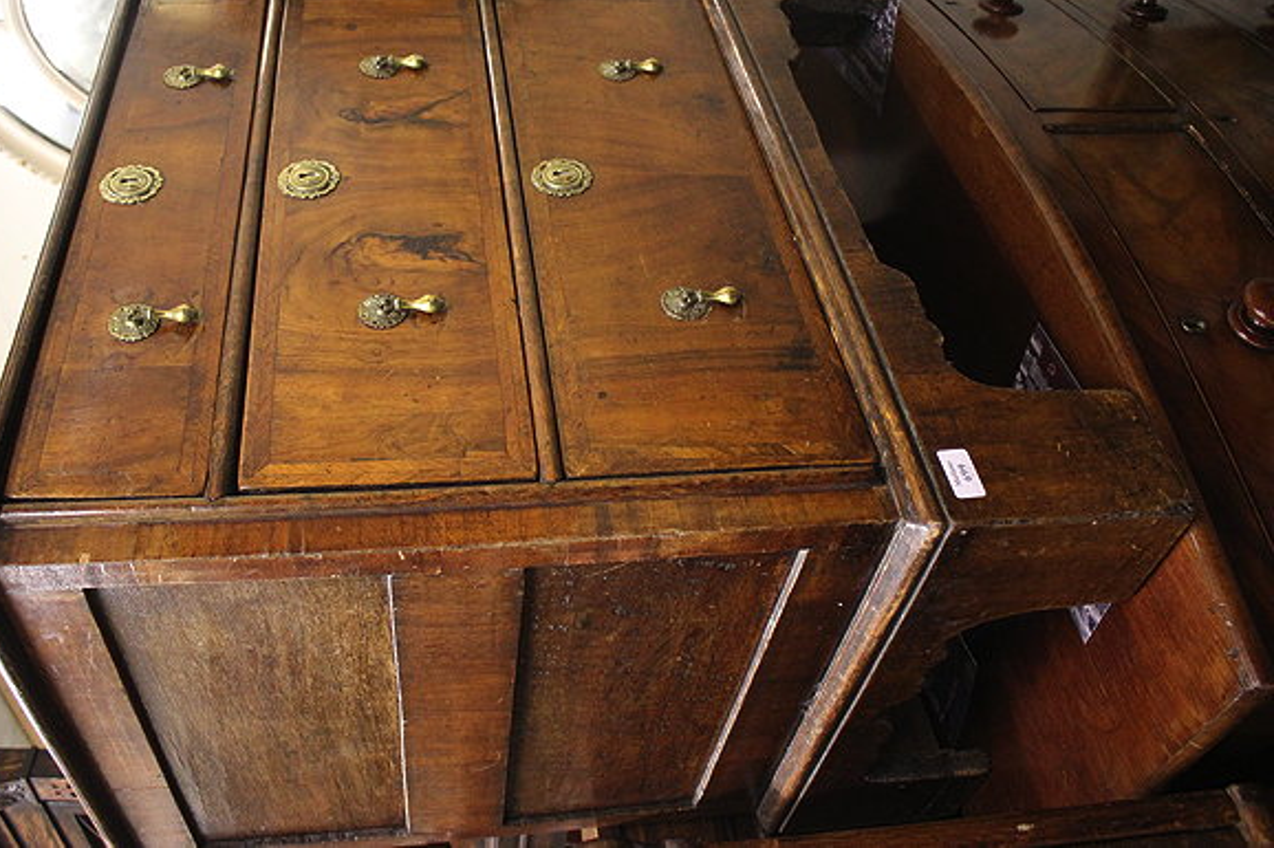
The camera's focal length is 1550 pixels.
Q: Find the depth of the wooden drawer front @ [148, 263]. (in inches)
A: 50.4 in.
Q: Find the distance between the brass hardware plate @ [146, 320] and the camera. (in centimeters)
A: 122.9 cm.
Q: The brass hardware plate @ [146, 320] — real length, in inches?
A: 2.8 in.
